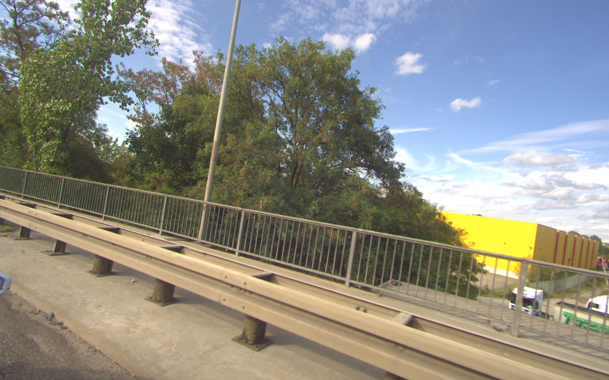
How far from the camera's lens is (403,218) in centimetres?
1219

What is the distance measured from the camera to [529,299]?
35.2 metres

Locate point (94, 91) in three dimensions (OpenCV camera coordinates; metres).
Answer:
(-7.97, -3.89, 11.82)

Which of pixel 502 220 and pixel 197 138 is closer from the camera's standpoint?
pixel 197 138

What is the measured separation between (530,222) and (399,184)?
263 ft

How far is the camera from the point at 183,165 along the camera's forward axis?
13.5m

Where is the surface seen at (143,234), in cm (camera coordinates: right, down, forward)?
(-391, 84, 755)

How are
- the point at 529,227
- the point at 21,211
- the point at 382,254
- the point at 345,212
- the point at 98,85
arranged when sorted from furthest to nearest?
1. the point at 529,227
2. the point at 98,85
3. the point at 345,212
4. the point at 382,254
5. the point at 21,211

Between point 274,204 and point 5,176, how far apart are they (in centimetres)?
1189

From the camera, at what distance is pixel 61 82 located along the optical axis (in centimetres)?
1106

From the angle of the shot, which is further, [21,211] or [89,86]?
[89,86]

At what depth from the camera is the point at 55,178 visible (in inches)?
464

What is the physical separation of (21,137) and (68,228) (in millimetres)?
15232

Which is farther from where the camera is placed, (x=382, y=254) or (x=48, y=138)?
(x=48, y=138)

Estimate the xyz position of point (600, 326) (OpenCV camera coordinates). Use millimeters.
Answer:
(29724, 12371, 31536)

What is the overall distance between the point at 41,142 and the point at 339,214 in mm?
11986

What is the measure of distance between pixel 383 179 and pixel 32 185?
13429 mm

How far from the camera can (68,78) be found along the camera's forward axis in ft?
36.1

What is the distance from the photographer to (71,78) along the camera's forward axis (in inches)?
474

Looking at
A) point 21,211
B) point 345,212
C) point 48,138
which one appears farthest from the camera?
point 48,138

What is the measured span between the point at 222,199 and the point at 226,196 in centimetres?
20

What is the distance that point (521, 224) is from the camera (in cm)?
7674

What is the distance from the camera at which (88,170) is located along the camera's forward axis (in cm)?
1842
